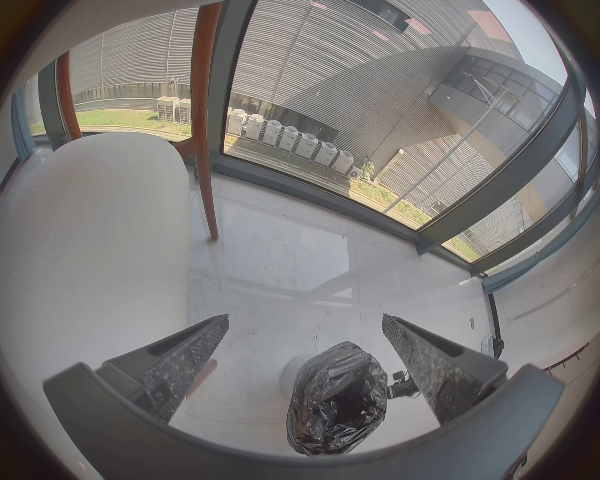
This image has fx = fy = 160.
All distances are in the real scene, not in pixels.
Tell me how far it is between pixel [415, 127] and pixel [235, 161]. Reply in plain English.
In the real scene, pixel [415, 127] and pixel [235, 161] are separated by 0.827 meters, point to point.
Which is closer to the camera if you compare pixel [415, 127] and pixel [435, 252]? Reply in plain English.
Between pixel [415, 127] and pixel [435, 252], the lens is nearest to pixel [415, 127].
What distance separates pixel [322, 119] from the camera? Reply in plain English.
The range from the camera to pixel [322, 119] is 0.550 meters.
